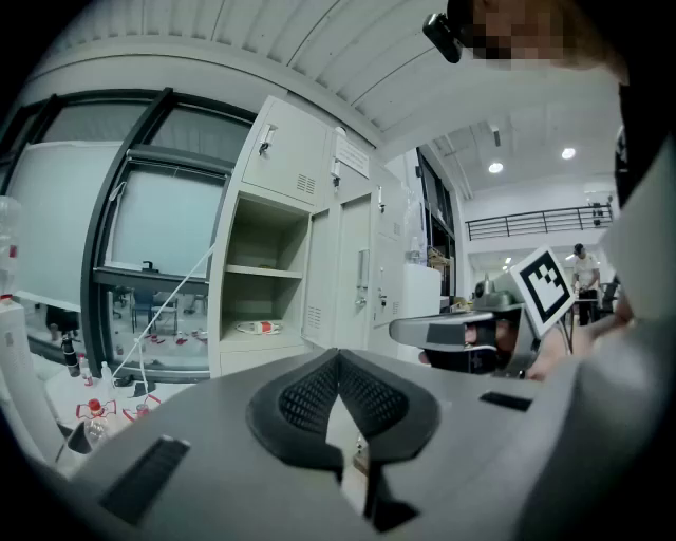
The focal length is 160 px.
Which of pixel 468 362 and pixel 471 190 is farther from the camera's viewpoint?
pixel 471 190

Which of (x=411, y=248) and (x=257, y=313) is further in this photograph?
(x=411, y=248)

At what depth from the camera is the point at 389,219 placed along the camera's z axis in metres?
0.841

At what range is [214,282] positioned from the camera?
0.349m

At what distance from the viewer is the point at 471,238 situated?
201.01 inches

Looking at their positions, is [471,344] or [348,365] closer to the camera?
[348,365]

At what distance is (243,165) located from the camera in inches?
15.33

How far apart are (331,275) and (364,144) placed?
6.148ft

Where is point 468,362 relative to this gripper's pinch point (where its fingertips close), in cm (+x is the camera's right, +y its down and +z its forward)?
(13.8, 5.0, 2.4)

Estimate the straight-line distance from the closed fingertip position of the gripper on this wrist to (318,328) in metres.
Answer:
0.377

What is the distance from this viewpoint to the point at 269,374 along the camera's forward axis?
6.6 cm

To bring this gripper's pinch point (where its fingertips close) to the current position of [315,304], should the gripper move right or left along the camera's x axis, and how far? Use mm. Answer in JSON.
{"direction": "left", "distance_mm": 77}

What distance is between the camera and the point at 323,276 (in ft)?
1.517

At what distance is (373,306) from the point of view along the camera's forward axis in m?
0.352

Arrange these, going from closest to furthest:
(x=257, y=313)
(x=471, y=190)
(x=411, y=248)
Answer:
1. (x=257, y=313)
2. (x=411, y=248)
3. (x=471, y=190)

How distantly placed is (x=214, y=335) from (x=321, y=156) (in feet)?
2.364

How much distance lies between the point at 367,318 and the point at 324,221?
12.55 inches

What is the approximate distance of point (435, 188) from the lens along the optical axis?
4.278m

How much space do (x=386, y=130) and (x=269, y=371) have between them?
2321 mm

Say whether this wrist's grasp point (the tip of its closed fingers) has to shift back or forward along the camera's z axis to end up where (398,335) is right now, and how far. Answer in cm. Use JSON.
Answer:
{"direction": "forward", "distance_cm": 2.9}

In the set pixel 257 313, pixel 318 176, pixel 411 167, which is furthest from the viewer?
pixel 411 167

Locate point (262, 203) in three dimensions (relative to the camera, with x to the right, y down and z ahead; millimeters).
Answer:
(-237, -213, 455)

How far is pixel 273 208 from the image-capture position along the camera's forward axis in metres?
0.506

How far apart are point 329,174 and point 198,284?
3.231 ft

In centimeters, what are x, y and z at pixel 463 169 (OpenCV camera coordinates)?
(411.9, -332.3, 391.2)

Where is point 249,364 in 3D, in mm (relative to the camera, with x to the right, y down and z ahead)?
(-253, 270, 388)

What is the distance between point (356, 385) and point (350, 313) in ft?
1.020
